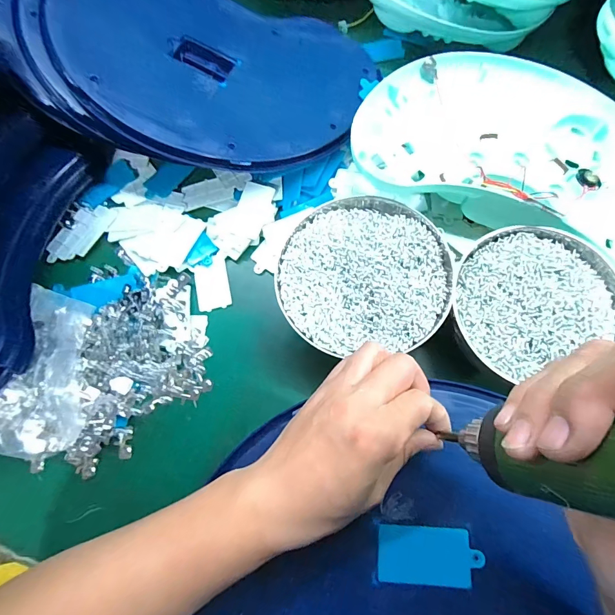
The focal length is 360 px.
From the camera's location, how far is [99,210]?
1.396 feet

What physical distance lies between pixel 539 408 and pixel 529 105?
0.40 meters

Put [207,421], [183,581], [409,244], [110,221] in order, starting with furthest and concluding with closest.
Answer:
[110,221]
[207,421]
[409,244]
[183,581]

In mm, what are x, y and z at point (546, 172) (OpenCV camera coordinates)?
(250, -140, 352)

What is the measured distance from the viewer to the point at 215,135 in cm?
36.1

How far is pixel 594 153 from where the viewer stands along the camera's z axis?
14.39 inches

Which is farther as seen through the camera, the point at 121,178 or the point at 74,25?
the point at 121,178

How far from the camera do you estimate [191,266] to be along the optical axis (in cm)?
39.0

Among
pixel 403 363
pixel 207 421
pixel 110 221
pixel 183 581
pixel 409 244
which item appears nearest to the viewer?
pixel 183 581

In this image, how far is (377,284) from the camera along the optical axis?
0.30 m

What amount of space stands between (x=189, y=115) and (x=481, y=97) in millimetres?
306

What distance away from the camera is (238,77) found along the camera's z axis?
0.38 meters

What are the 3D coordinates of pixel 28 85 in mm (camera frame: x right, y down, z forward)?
(-263, -213, 380)

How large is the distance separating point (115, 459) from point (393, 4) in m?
0.55

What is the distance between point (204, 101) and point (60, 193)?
179 millimetres

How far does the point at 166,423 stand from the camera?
13.80 inches

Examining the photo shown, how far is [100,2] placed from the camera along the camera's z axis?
0.38 m

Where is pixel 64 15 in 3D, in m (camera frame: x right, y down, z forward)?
(-0.227, -0.277, 0.373)

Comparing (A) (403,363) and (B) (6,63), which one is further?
(B) (6,63)

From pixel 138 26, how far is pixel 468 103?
1.129 feet

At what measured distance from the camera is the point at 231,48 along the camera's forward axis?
38.8 centimetres

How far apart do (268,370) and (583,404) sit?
0.28 meters
